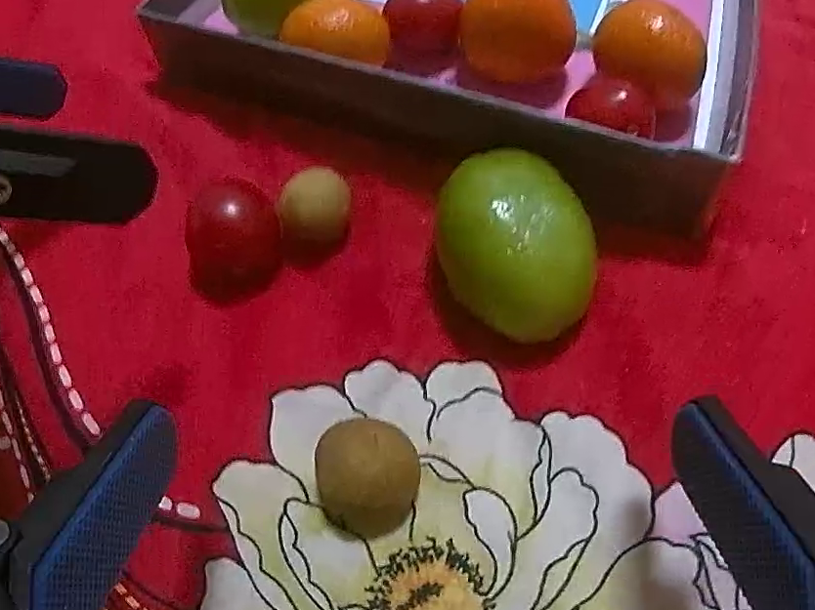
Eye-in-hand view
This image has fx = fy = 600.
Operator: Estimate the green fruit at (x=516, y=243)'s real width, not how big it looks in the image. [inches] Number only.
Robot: 1.7
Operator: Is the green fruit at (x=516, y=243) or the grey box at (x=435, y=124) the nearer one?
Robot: green fruit
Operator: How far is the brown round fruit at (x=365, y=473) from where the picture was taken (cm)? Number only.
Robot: 13.1
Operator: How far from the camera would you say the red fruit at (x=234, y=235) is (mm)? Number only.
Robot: 173
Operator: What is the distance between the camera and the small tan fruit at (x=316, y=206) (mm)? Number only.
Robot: 179
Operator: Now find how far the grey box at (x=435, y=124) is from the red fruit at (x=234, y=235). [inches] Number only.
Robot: 2.8
